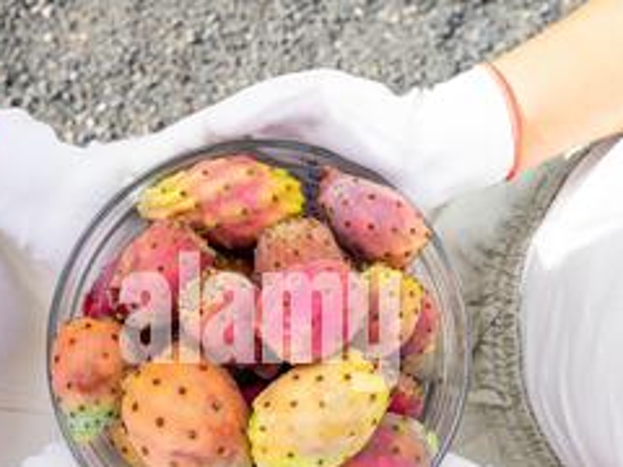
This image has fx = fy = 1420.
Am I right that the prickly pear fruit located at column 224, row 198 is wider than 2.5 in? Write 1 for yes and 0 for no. 0
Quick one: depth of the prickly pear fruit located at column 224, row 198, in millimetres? 723 mm
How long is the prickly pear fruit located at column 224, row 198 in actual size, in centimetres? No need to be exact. 8 cm
